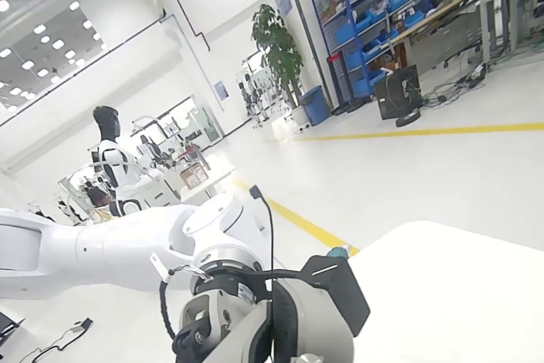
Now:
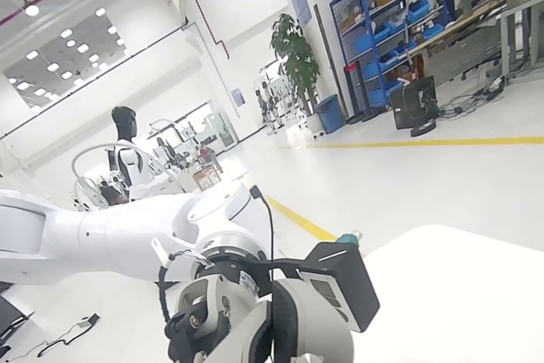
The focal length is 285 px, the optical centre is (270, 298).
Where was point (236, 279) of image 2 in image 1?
[234, 292]
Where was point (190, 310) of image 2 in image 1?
[195, 326]
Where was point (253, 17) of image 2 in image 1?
[232, 7]
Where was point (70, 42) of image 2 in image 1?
[45, 39]
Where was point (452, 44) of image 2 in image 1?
[433, 31]
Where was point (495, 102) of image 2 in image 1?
[477, 89]
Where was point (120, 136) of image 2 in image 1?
[103, 137]
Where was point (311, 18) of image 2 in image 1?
[291, 8]
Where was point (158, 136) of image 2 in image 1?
[141, 134]
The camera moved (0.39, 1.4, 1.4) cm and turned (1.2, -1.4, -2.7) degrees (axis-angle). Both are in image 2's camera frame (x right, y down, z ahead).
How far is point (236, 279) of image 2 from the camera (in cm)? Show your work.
Match in image 1: (234, 292)
Lens distortion: small
With the camera's turn undone = (234, 292) rotated by (-1.2, 1.4, 2.7) degrees = (241, 296)
Shift in y = 296 − 279 = 17 px
Pixels from centre = 296 − 298 = -2 px
Depth = (focal length × move down − pixels from centre × move ahead) / shift = (285 × 1.4 − (-2) × 1.4) / 17 = (399 − (-2.8)) / 17 = 401.8 / 17 = 23.6 cm
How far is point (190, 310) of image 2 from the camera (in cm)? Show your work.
Match in image 1: (195, 326)
Lens distortion: small
With the camera's turn undone = (195, 326) rotated by (-1.2, 1.4, 2.7) degrees = (201, 328)
Shift in y = 328 − 310 = 18 px
Pixels from centre = 328 − 298 = 30 px
Depth = (focal length × move down − pixels from centre × move ahead) / shift = (285 × 1.4 − 30 × 1.4) / 18 = (399 − 42) / 18 = 357 / 18 = 19.8 cm
